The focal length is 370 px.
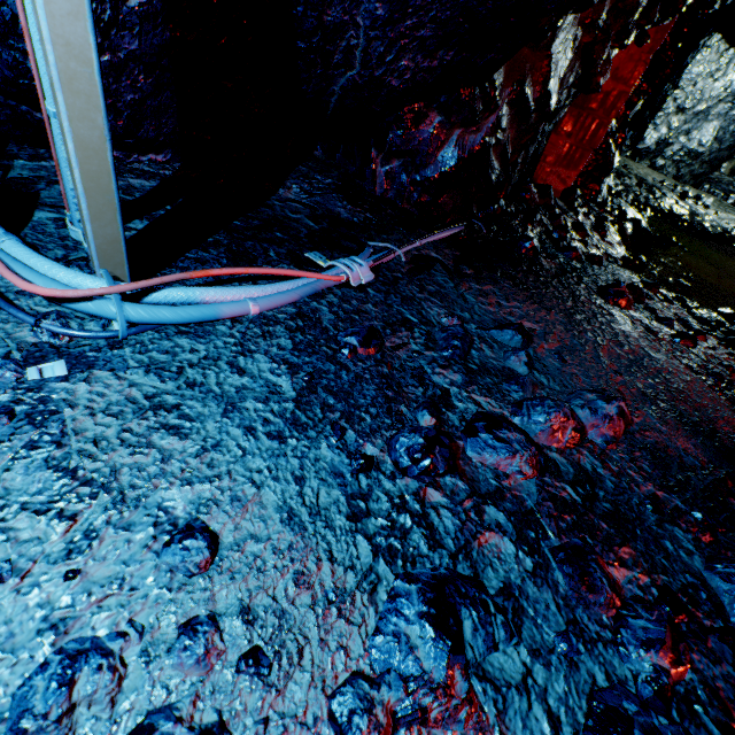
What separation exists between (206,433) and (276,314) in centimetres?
70

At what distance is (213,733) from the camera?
28.7 inches

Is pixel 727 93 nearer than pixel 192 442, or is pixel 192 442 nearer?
pixel 192 442

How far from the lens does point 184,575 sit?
3.00ft

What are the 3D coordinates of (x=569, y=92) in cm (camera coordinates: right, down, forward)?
(182, -249, 332)

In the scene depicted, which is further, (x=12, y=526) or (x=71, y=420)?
(x=71, y=420)

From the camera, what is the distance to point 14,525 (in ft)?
2.92

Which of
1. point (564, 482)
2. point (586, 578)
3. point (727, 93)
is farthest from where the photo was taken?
point (727, 93)

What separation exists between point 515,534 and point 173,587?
41.2 inches

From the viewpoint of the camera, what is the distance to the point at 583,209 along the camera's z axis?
4809 mm

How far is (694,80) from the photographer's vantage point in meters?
9.03

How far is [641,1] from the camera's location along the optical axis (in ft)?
9.01

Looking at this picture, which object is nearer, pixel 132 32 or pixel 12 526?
pixel 12 526

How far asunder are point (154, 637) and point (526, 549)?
3.58ft

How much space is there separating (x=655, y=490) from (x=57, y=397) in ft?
7.64

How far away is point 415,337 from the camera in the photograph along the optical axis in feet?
6.32

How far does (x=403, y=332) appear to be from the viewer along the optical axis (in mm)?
1923

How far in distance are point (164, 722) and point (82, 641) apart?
25 centimetres

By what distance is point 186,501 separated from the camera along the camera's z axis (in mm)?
1036

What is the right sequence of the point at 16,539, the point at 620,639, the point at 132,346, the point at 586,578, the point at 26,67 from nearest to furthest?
the point at 16,539, the point at 620,639, the point at 586,578, the point at 132,346, the point at 26,67

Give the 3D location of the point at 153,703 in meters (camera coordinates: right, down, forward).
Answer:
(-0.44, 0.68, 0.75)

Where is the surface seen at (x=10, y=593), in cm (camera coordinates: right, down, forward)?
(-78, 49, 80)

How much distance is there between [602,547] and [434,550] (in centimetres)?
68
